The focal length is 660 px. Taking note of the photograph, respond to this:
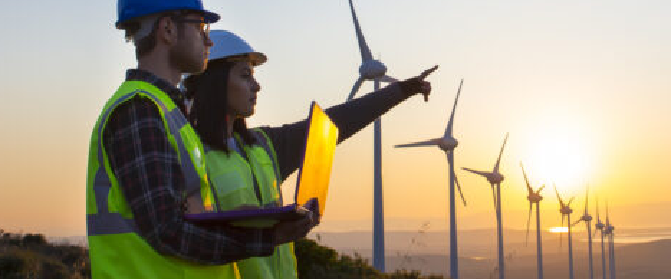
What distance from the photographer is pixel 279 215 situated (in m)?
1.75

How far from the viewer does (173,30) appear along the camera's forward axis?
7.42 feet

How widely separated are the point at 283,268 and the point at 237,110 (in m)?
0.67

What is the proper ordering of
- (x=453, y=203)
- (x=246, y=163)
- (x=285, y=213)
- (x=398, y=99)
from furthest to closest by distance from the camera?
1. (x=453, y=203)
2. (x=398, y=99)
3. (x=246, y=163)
4. (x=285, y=213)

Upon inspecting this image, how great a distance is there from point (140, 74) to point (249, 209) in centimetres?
70

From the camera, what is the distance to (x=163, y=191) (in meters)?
1.85

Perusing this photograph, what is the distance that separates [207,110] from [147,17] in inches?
20.6

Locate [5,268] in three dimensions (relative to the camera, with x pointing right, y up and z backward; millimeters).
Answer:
(-5222, -2068, -11198)

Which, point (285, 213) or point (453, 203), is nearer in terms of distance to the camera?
point (285, 213)

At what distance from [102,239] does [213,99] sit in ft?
3.00

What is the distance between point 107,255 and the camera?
6.47 ft

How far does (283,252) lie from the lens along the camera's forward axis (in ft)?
9.01

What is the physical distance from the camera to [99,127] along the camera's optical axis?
1.98 metres

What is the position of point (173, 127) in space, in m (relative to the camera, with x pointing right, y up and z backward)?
(-0.47, 0.03, -1.99)

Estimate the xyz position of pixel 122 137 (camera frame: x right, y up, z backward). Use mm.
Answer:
(-582, 4, -1917)

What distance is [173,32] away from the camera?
2262mm

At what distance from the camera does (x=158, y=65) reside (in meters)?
2.24

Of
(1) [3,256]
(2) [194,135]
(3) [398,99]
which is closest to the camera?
(2) [194,135]

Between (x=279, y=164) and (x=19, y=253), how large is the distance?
35.1 feet

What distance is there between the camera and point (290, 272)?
277 cm

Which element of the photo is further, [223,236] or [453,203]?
[453,203]

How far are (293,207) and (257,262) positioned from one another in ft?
2.75

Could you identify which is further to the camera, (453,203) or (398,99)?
(453,203)
